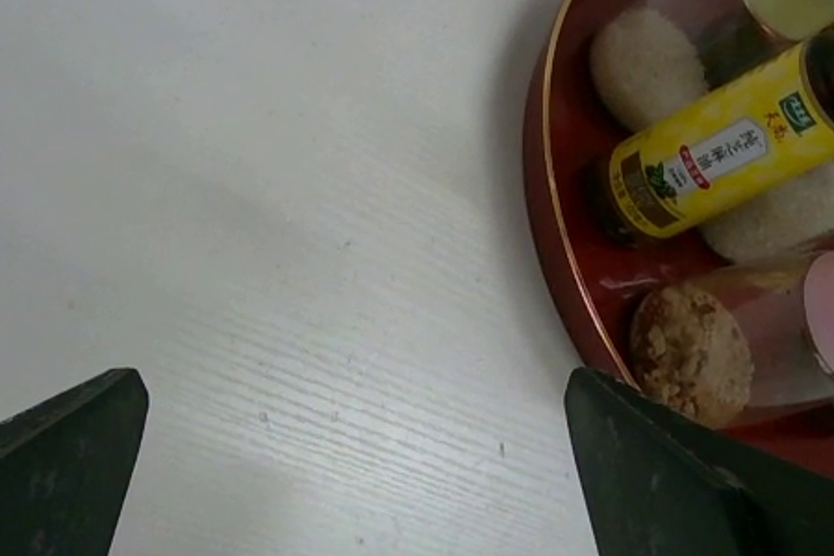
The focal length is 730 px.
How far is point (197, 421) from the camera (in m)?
0.220
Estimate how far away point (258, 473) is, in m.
0.224
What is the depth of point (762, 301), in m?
0.247
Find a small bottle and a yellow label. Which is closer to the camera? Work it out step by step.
Small bottle: pixel (736, 345), depth ≈ 26.0 cm
Yellow label: pixel (757, 132), depth ≈ 23.4 cm
Compare the depths: 23.4 < 26.0
Closer to the camera: yellow label
